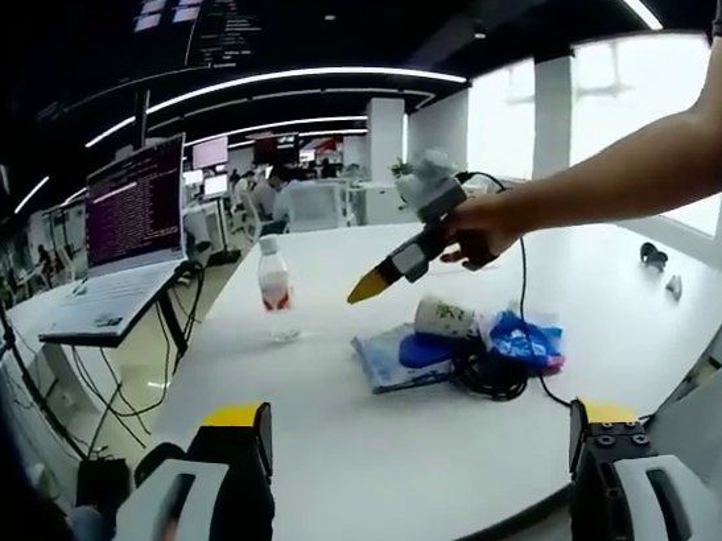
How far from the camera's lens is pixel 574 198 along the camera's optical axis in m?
0.216

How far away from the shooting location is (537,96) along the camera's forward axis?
94.76 inches

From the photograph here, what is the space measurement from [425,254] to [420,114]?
688.0cm

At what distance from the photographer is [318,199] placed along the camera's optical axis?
230.7 cm

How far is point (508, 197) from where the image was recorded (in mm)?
269

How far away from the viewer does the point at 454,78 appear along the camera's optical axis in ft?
12.065

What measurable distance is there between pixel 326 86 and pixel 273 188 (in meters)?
3.277

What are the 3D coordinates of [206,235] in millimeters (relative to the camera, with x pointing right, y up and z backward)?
(-2028, 469, -3222)

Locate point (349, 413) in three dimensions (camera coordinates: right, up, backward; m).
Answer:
(-0.020, -0.173, -0.310)

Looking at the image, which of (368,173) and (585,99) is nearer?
(585,99)

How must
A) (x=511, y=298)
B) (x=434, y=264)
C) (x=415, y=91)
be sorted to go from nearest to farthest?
(x=511, y=298), (x=434, y=264), (x=415, y=91)

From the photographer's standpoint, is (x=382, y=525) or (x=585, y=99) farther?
(x=585, y=99)

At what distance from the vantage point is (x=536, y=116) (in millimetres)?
2535

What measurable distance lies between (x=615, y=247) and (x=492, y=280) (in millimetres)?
898

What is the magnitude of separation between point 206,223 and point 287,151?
54.34 inches

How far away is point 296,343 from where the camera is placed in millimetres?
456

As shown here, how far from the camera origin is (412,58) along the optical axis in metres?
3.508

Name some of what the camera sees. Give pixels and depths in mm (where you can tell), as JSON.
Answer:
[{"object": "tipped paper cup", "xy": [448, 316], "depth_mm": 393}, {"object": "coiled black cable", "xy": [490, 376]}, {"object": "white table", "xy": [397, 463], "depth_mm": 237}, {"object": "laptop", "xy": [133, 213]}, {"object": "flat blue packet", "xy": [382, 360], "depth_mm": 385}, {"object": "clear water bottle", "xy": [275, 293]}]
